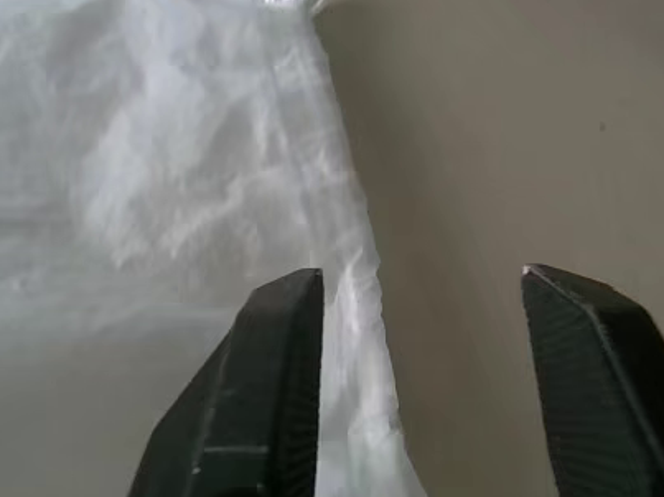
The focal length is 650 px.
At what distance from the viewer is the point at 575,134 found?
17.9 centimetres

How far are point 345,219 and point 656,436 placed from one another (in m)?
0.104

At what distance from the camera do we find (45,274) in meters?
0.139

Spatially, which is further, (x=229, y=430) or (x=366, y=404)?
(x=366, y=404)

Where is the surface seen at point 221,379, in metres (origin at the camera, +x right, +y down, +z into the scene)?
(-0.012, 0.014, 0.071)

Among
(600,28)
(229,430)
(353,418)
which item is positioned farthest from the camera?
(600,28)

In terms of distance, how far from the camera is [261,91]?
17.0cm

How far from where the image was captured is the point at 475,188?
0.167m

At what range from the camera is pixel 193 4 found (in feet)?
0.587

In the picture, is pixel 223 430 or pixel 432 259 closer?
pixel 223 430

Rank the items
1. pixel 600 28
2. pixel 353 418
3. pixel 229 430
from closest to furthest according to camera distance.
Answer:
pixel 229 430, pixel 353 418, pixel 600 28

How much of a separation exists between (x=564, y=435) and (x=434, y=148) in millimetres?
102

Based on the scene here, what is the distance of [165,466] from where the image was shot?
0.064m

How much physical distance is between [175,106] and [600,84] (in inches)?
4.74

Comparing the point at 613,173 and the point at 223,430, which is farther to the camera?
the point at 613,173

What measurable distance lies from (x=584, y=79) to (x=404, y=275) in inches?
3.41

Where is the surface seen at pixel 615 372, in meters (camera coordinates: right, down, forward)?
(0.030, 0.013, 0.067)

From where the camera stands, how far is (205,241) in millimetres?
151

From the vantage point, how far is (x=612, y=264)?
164 mm

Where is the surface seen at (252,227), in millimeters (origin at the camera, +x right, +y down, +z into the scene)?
(-18, -5, 154)

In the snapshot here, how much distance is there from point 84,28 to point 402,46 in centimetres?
8.5

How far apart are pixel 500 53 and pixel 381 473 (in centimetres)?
12.4

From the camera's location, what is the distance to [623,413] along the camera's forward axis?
6.4 cm
